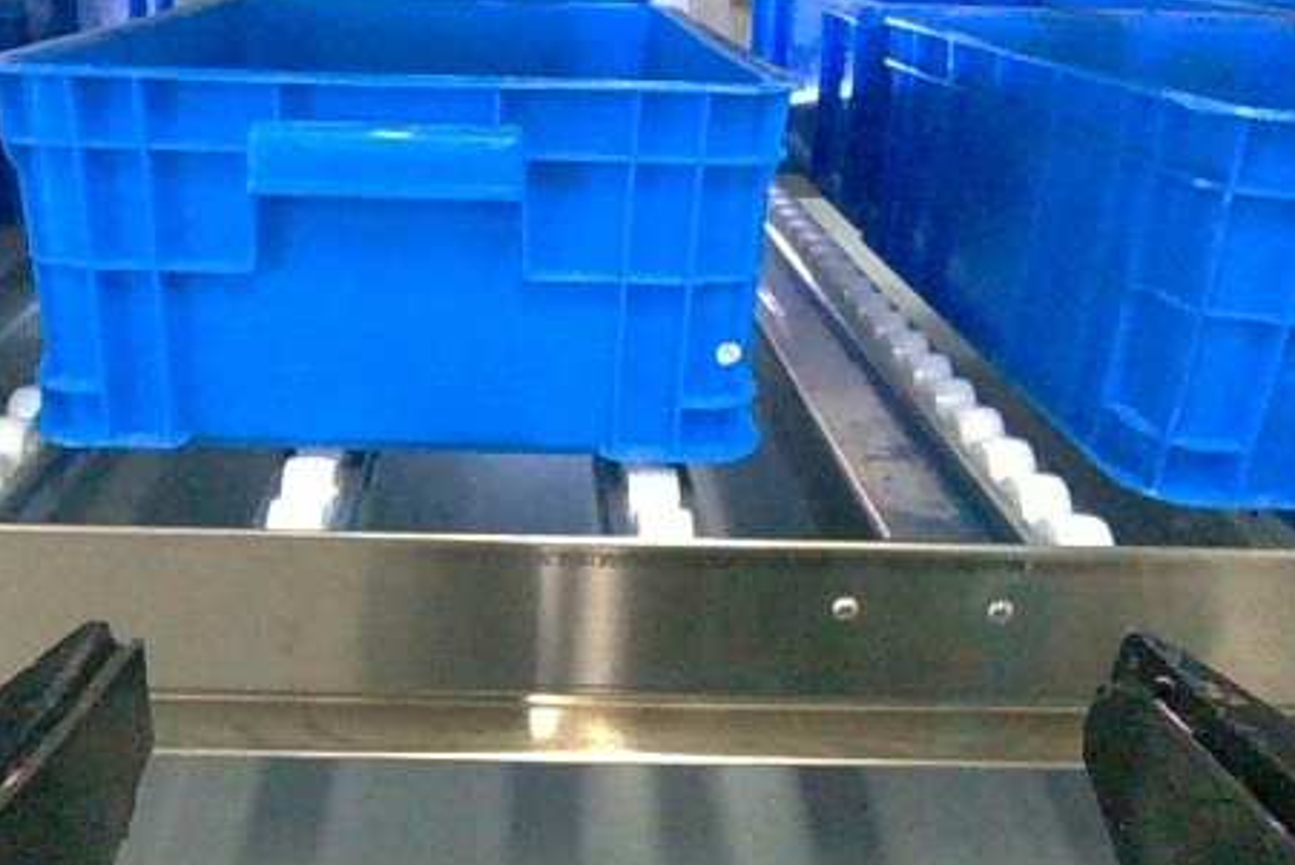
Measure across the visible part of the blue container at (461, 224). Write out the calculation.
Real size ~ 29.0 cm
Edge pixels: (26, 214), (758, 232)
Size in the image = sqrt((758 - 26)**2 + (232 - 214)**2) = 732 px
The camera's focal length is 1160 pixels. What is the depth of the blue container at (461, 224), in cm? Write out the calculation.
Depth = focal length * real size / size in the image = 1160 * 29.0 / 732 = 46.0 cm
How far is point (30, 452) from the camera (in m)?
0.532
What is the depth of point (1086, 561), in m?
0.411
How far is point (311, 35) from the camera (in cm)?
84.5
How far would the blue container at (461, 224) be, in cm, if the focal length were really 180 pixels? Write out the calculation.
Depth = focal length * real size / size in the image = 180 * 29.0 / 732 = 7.1 cm
